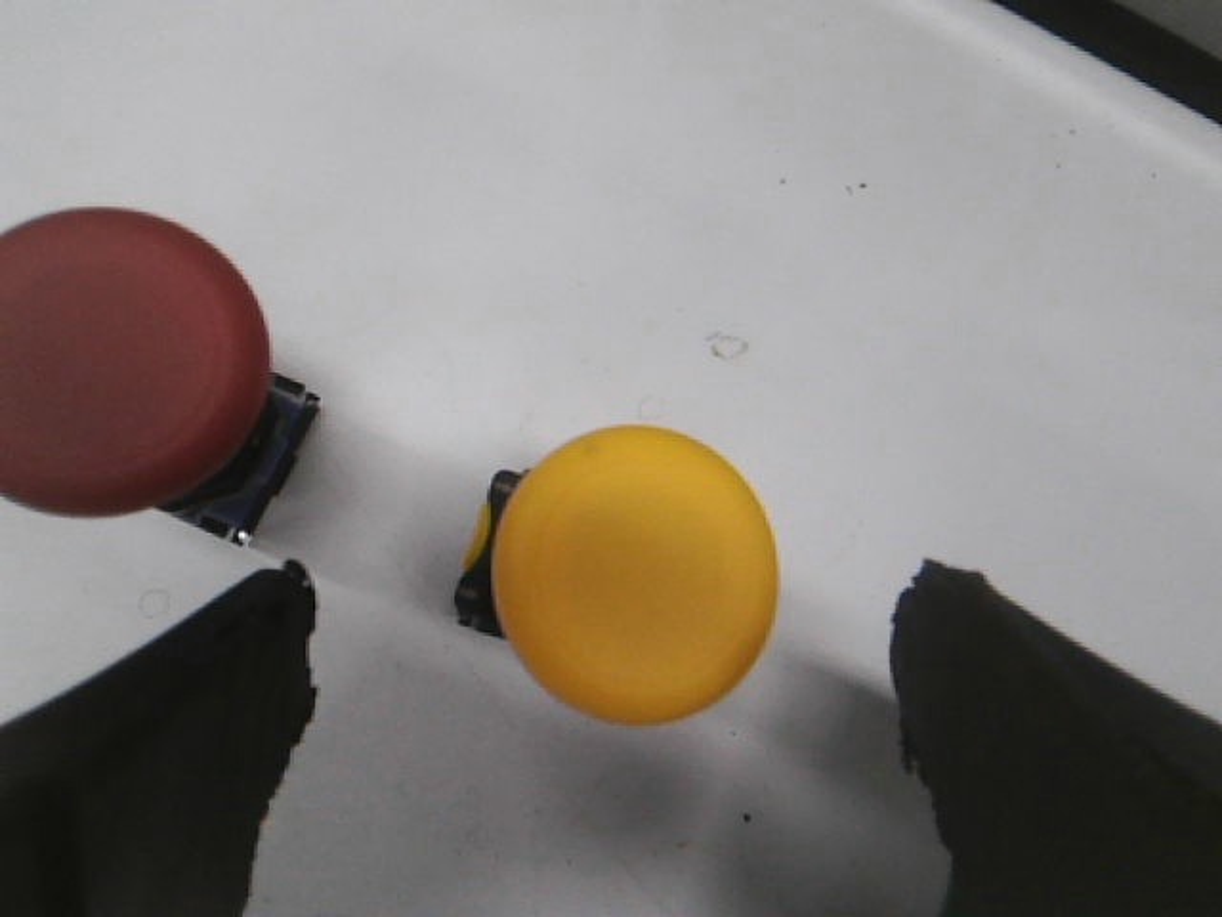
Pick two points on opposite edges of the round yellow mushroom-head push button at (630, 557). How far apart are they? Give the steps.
True span ~ 3.9 cm
Edge pixels: (575, 707), (678, 432)
Apparent span = sqrt((678 - 575)**2 + (707 - 432)**2) = 294 px
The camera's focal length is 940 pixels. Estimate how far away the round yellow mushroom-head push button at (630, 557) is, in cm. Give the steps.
Distance = focal length * true span / apparent span = 940 * 3.9 / 294 = 12.5 cm
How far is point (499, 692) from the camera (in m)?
0.190
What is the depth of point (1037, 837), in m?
0.086
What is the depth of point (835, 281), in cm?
22.2
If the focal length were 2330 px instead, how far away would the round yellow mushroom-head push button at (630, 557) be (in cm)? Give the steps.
Distance = focal length * true span / apparent span = 2330 * 3.9 / 294 = 30.9 cm
